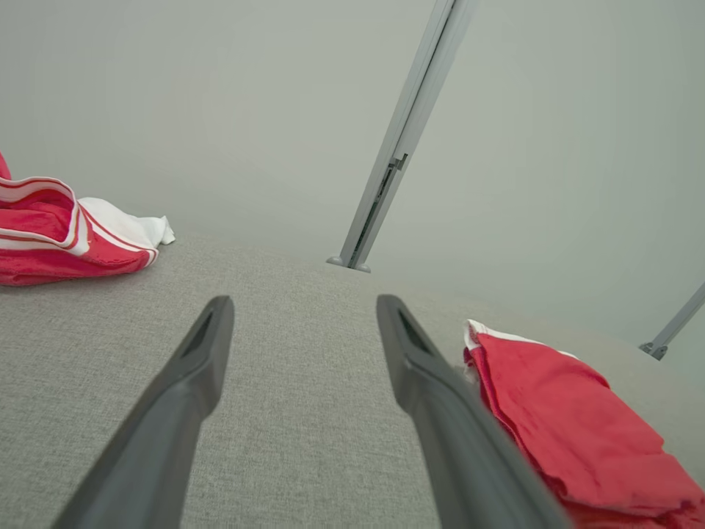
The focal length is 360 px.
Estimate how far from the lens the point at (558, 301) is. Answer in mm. 1020
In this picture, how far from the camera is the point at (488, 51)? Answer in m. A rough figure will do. 0.71
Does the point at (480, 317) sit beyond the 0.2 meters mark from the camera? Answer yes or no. yes
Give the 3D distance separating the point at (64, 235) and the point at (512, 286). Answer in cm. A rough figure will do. 96
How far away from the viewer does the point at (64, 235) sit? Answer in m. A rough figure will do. 0.24
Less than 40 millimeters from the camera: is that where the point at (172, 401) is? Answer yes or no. no
